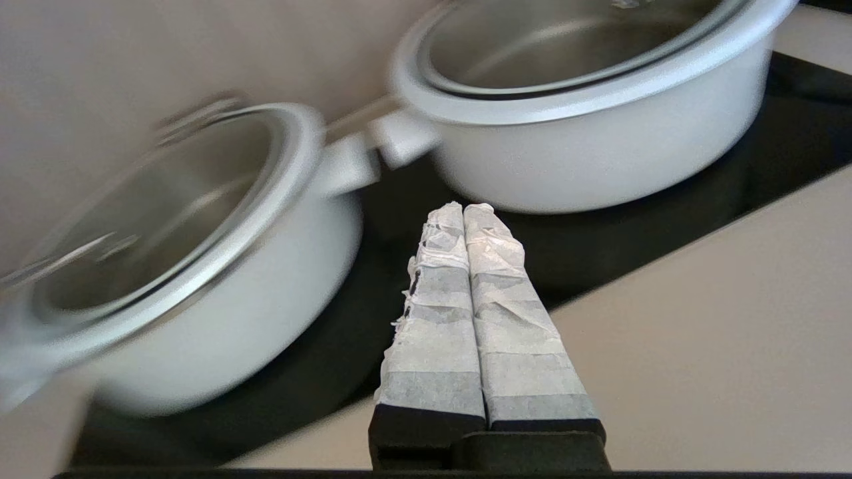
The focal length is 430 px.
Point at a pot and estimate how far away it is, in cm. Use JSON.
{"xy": [599, 156], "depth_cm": 32.3}
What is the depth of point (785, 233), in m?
0.307
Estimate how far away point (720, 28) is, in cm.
28.6
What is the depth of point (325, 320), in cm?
39.0
